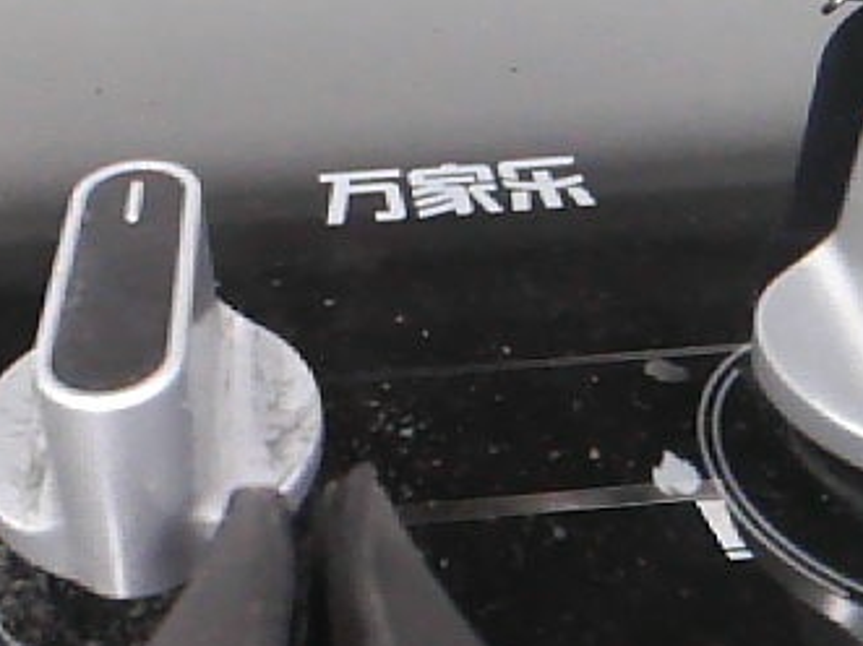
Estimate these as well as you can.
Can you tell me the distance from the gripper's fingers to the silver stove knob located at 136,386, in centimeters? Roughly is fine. 3 centimeters, roughly.
